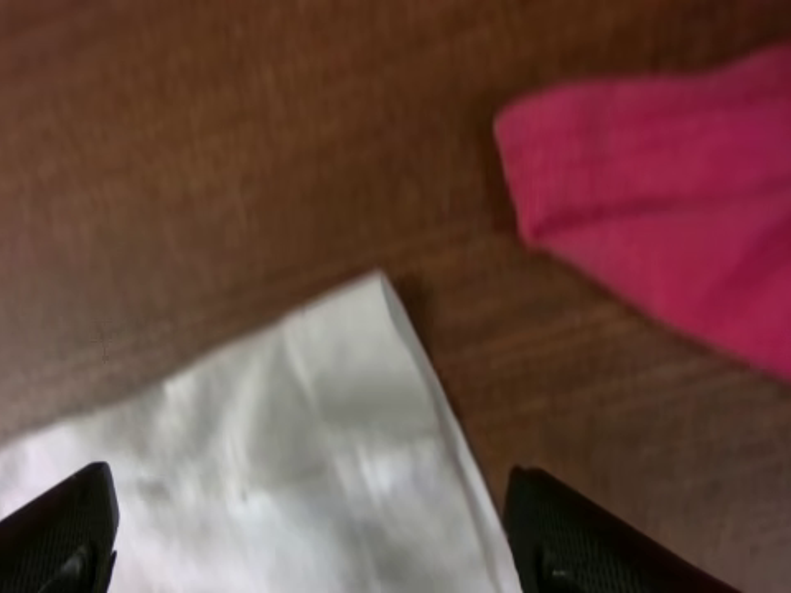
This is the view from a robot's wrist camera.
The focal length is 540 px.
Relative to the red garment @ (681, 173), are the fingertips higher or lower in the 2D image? Lower
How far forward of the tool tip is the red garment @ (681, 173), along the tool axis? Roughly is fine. About 38 mm
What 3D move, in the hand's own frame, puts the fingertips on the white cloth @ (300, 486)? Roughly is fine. 5 mm to the left, 22 mm down, 23 mm forward
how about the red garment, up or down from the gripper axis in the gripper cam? Up
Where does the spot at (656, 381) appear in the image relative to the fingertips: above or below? Above
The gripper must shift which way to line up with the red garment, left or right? Right
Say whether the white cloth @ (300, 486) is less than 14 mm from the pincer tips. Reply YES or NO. NO
